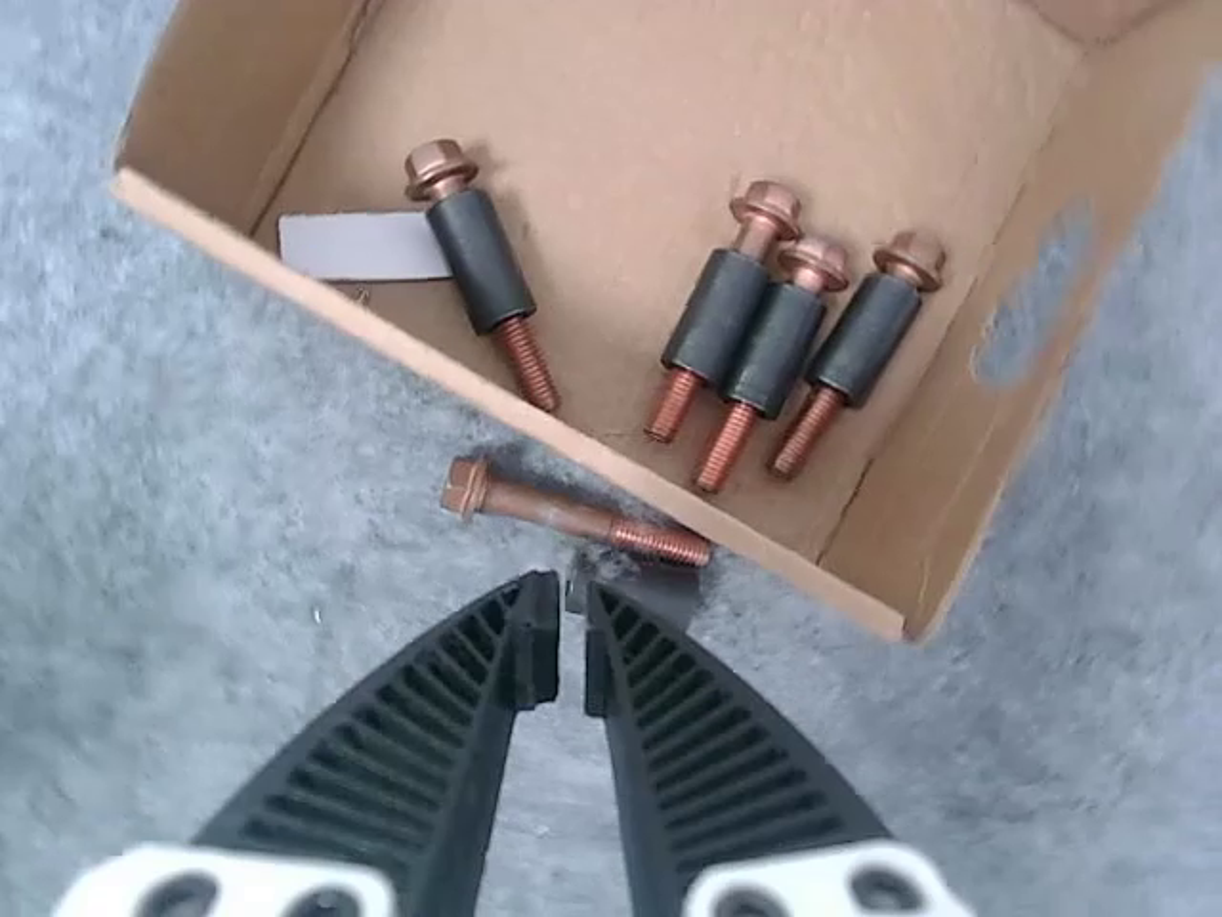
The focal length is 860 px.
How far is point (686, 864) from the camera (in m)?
0.08
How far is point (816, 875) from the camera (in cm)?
7.6
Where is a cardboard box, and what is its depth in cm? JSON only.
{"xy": [631, 113], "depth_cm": 24.2}
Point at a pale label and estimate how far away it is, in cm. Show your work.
Location: (352, 245)
Opposite edges: (363, 212), (365, 280)
Size in the image = √((365 − 363)² + (280 − 212)²) = 68 px
Real size ≈ 1.9 cm
Depth = focal length × real size / size in the image = 860 × 1.9 / 68 = 24.0 cm
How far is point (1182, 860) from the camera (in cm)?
25.9
